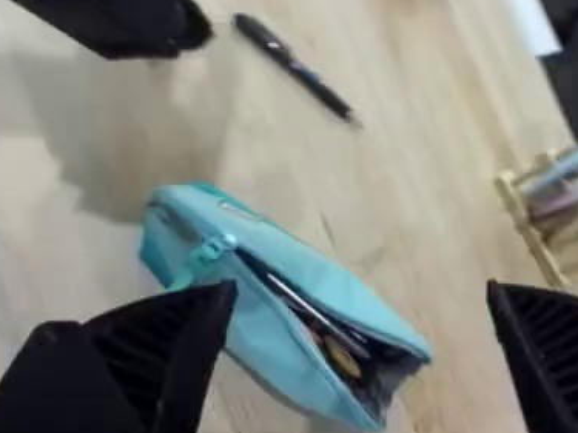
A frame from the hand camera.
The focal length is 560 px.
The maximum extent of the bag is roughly 22.4 cm.
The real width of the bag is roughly 10.0 cm.
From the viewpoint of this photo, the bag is 36.4 cm away.
